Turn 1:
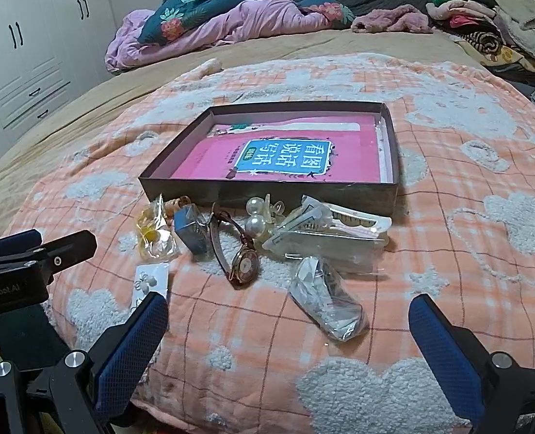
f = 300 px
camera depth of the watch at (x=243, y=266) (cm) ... 26.9
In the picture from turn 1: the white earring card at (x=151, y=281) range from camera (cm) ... 27.1
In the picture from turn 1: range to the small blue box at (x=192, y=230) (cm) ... 28.5
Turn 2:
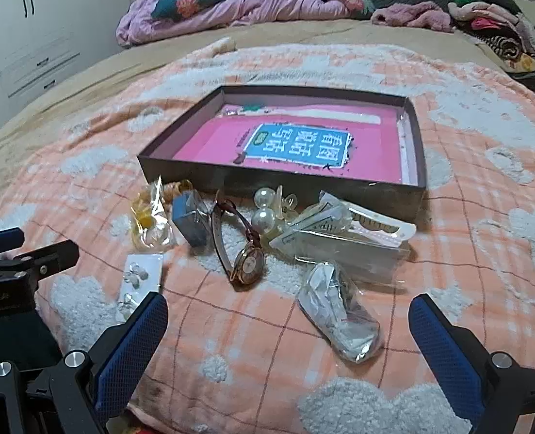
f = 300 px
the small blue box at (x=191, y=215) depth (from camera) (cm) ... 24.8
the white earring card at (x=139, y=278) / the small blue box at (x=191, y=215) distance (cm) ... 7.3
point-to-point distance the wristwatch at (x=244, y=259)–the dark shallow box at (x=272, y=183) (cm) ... 7.9
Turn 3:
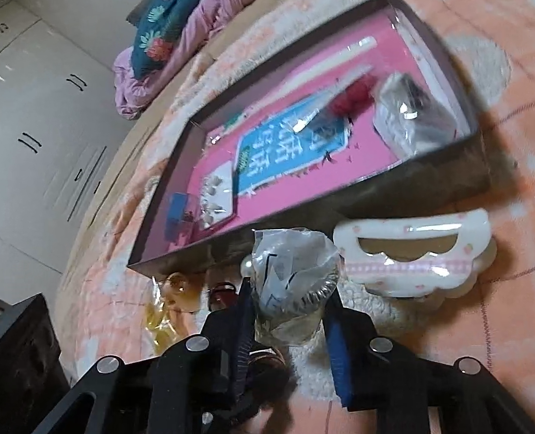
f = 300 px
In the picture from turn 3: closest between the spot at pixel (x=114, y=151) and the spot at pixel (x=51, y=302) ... spot at pixel (x=51, y=302)
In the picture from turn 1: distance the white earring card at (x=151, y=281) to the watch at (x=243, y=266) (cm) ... 9.2
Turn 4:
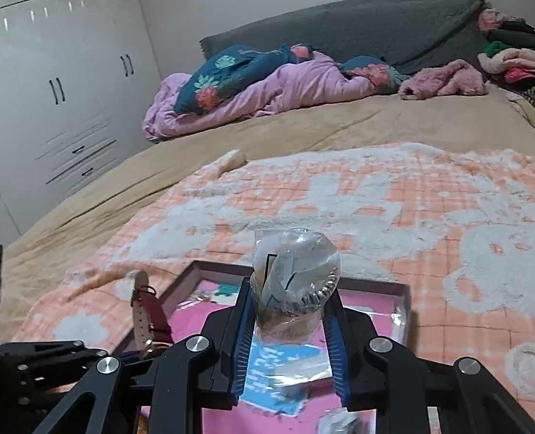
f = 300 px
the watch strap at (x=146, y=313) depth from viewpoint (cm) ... 20.4
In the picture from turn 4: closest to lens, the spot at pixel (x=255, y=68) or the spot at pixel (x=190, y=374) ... spot at pixel (x=190, y=374)
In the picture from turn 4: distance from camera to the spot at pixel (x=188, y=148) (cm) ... 132.0
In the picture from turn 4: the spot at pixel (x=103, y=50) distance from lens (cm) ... 207.5
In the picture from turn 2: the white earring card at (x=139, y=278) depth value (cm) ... 24.1
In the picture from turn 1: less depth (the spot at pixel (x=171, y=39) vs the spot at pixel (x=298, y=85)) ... spot at pixel (x=298, y=85)
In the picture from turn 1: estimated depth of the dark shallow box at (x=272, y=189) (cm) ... 30.1
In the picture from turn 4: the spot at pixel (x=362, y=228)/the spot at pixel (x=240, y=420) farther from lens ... spot at pixel (x=362, y=228)
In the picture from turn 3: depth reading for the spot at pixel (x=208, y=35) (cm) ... 132.9
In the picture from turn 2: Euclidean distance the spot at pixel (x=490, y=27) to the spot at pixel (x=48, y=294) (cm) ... 191.8
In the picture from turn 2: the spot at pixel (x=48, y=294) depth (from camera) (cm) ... 26.5
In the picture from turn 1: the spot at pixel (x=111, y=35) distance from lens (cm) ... 228.7
